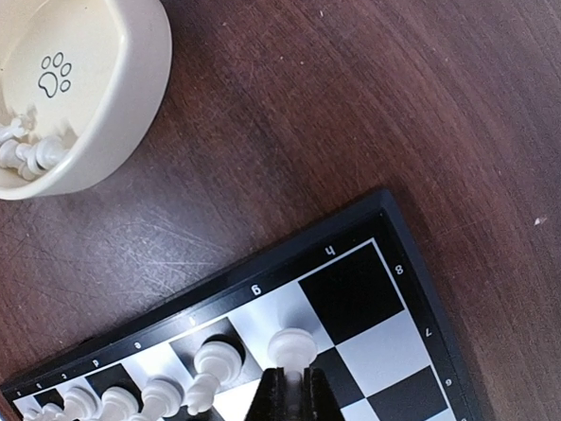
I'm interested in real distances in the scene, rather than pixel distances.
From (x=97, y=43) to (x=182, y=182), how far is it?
3.27 inches

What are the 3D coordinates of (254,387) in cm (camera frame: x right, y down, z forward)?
(-1.1, 7.6, 12.4)

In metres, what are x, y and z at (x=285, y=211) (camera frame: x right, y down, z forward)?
(0.002, 0.000, 0.134)

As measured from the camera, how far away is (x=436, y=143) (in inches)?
4.98

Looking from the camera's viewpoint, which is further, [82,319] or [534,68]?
[82,319]

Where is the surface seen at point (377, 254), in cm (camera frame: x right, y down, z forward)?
(3.6, 1.6, 11.6)

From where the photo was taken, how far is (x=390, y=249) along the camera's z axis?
4.53 inches

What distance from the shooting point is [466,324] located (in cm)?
13.1

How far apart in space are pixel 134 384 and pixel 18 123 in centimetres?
14.2

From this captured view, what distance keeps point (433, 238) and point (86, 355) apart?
0.575ft

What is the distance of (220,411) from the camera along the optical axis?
0.13 meters

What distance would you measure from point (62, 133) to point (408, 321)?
177mm

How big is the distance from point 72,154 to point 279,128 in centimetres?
8.3

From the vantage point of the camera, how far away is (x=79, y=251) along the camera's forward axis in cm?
14.3

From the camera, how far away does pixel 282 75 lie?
12.9 cm

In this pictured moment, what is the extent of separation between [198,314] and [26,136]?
4.95 inches

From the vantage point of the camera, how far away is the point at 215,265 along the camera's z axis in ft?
0.45

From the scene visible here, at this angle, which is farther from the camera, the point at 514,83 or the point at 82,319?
the point at 82,319

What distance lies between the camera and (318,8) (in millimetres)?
126

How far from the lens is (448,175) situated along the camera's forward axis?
5.00 inches
